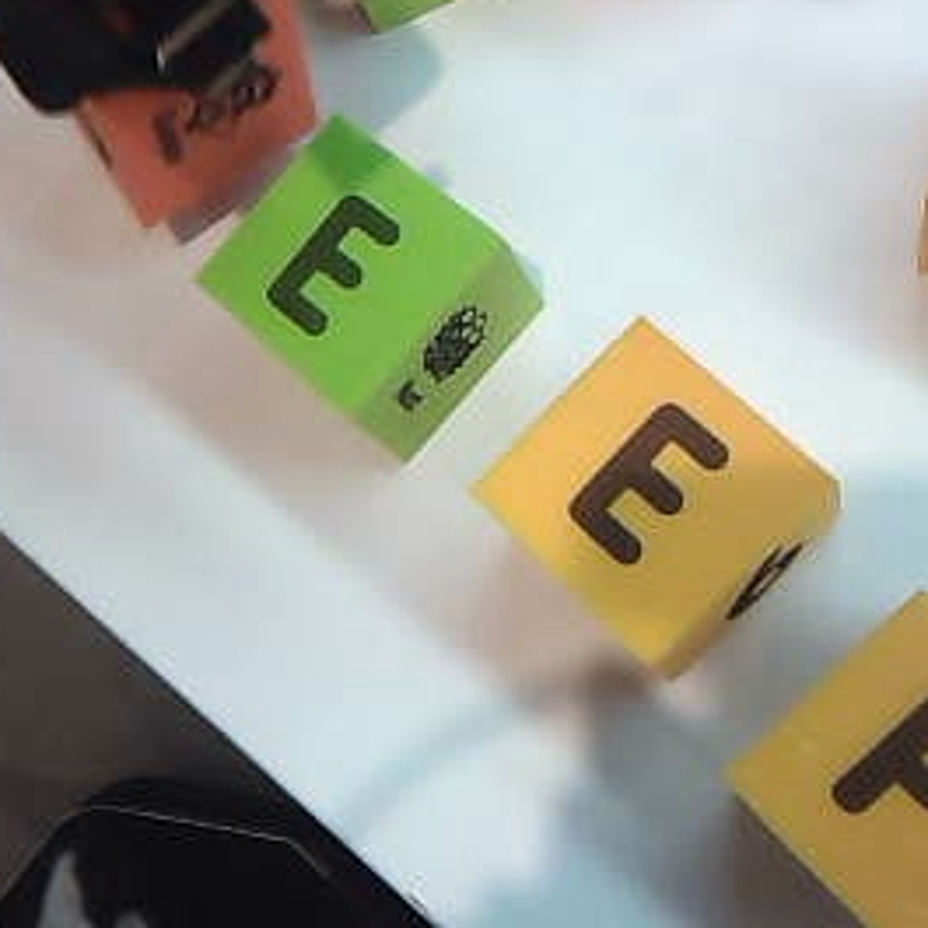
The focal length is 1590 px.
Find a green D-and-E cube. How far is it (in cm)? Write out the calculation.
Position in the image: (358, 271)
Edges: (270, 194), (479, 376)
Size in pixels = √((479 − 270)² + (376 − 194)²) = 277 px
Actual size ≈ 6.5 cm
Depth = focal length × actual size ÷ size in pixels = 1590 × 6.5 ÷ 277 = 37.3 cm
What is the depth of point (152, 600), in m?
0.39
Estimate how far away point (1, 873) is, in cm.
121.0
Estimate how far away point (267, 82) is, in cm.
34.8
